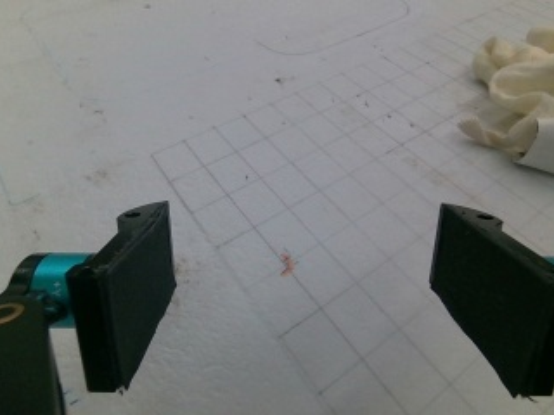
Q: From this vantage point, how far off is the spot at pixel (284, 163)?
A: approx. 7.9 inches
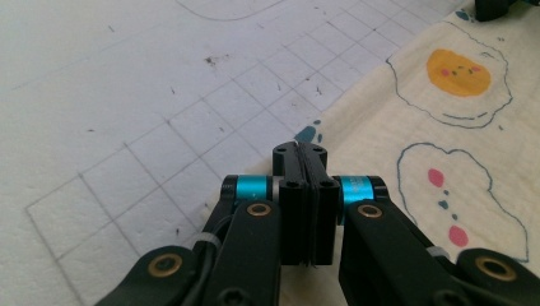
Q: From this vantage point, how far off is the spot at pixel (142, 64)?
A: approx. 5.5 inches
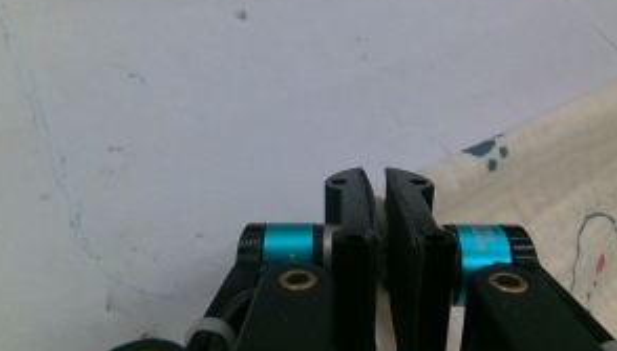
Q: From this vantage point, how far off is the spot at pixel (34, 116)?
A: approx. 6.4 inches
